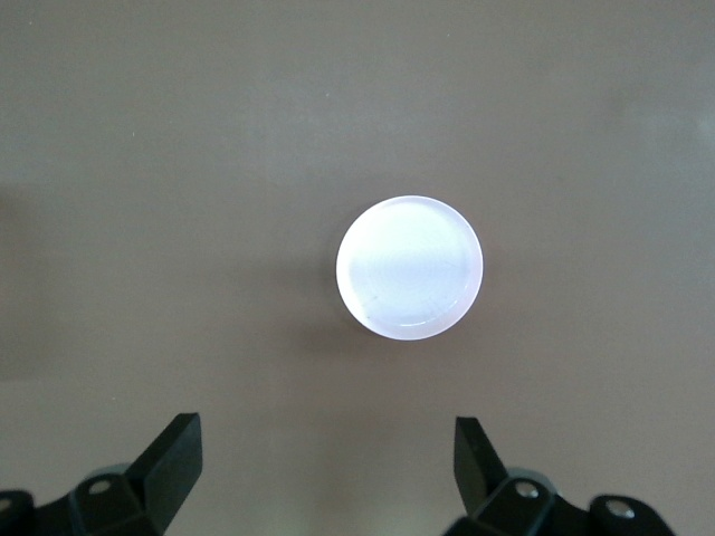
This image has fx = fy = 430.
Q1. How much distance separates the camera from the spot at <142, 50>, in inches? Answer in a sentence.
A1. The range from the camera to the spot at <142, 50> is 20 in.

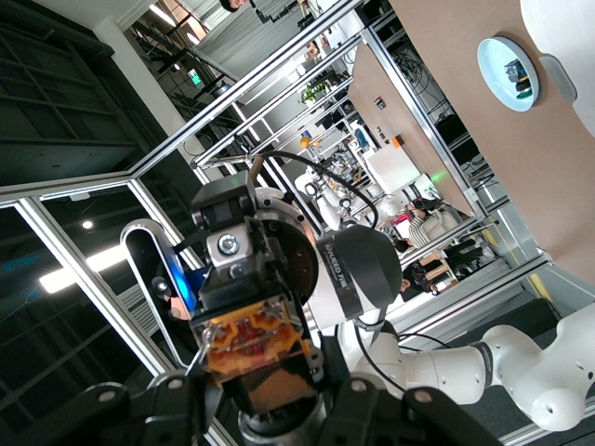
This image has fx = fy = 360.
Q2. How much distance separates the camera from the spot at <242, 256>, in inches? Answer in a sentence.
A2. The range from the camera to the spot at <242, 256> is 6 in.

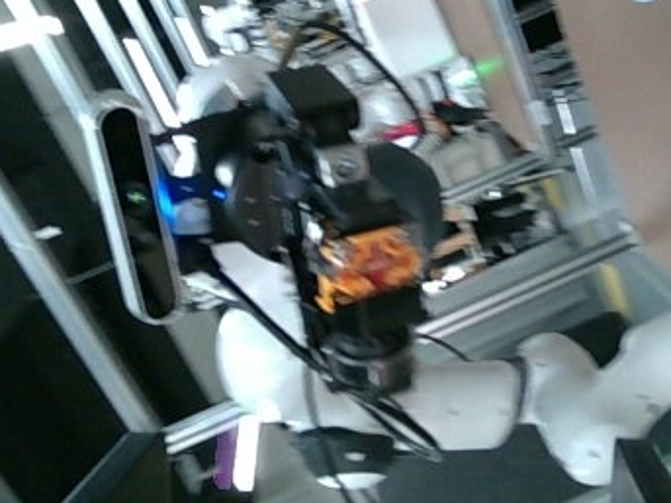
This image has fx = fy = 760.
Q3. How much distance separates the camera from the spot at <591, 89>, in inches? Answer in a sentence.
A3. The range from the camera to the spot at <591, 89> is 58 in.

